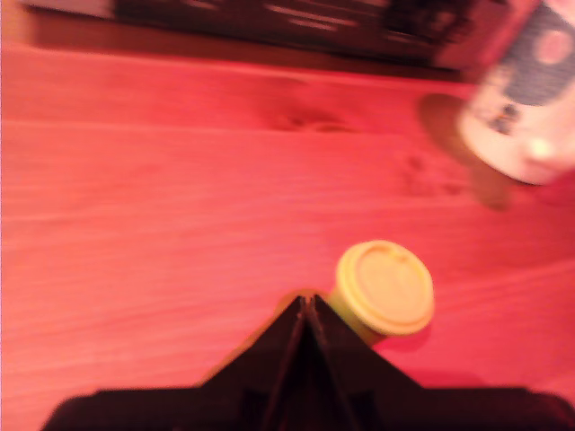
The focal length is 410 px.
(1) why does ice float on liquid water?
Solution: Ice is less dense than liquid water because its molecules lock into a more open crystal structure.
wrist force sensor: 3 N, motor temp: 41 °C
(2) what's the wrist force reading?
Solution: The wrist force sensor reads 3 N.
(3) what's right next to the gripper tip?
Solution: A small round yellowish object
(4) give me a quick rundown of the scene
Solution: The view looks down on a wood-grained surface under strong reddish light, with a dark gripper at the bottom edge. A small round yellowish item sits just by the gripper tip. Behind it are a pale patterned cup-like object at the top right and a long dark object along the top edge.
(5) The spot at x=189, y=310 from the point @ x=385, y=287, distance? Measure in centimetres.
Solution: 6 centimetres
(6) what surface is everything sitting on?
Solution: A wooden surface, lit reddish
